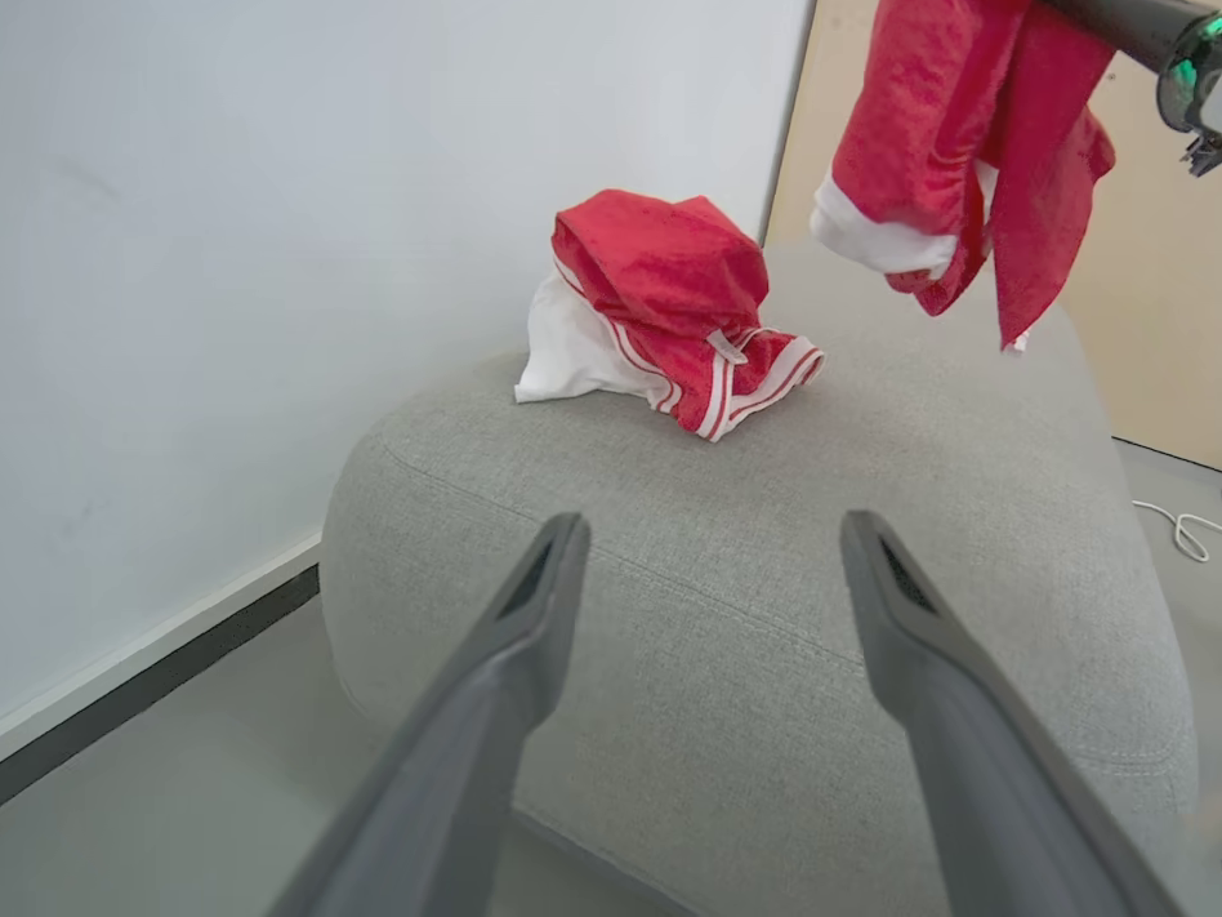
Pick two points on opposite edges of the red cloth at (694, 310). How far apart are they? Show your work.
Actual span: about 17.3 cm
Endpoints: (611, 189), (762, 408)
Apparent span = sqrt((762 - 611)^2 + (408 - 189)^2) = 266 px
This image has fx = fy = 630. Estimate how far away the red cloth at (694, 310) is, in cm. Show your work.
Distance = focal length * actual span / apparent span = 630 * 17.3 / 266 = 41.0 cm
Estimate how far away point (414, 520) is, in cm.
38.1
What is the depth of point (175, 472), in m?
0.522
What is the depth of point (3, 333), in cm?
38.1
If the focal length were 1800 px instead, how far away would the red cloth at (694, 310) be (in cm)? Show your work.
Distance = focal length * actual span / apparent span = 1800 * 17.3 / 266 = 117.1 cm
